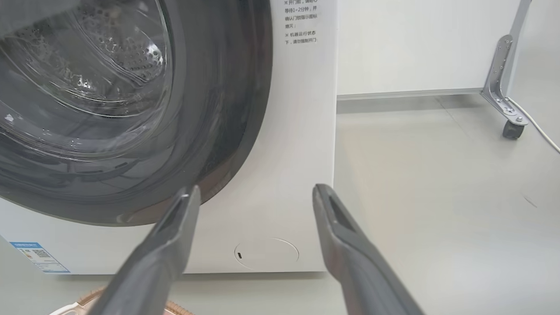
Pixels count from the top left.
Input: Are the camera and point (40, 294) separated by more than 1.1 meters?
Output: No
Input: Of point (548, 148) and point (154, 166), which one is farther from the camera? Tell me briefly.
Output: Point (548, 148), by depth.
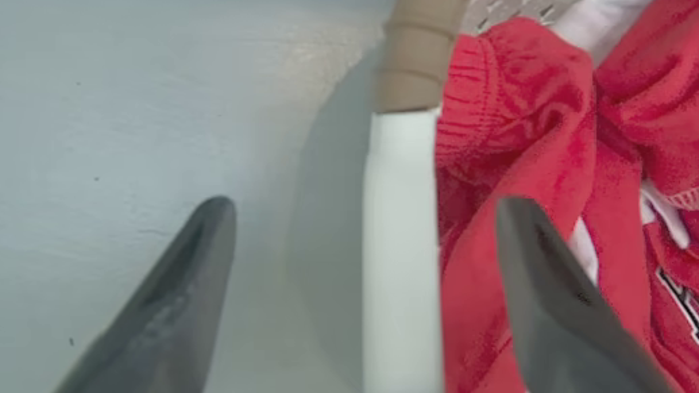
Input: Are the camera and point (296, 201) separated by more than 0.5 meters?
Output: No
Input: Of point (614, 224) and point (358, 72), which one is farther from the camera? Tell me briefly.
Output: Point (358, 72), by depth.
